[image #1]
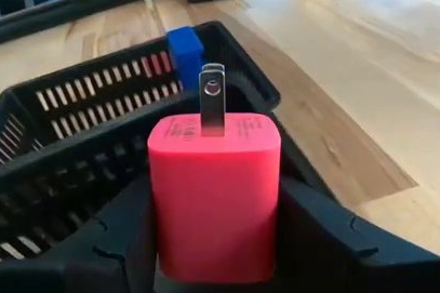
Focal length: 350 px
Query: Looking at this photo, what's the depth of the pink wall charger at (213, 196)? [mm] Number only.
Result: 80
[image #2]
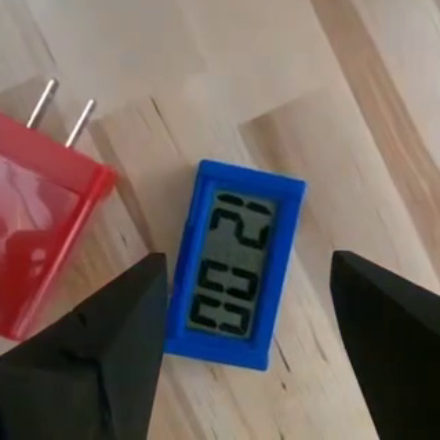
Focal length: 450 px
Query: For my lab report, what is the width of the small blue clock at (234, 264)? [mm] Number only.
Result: 32
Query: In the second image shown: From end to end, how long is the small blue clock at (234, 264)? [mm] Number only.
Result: 58
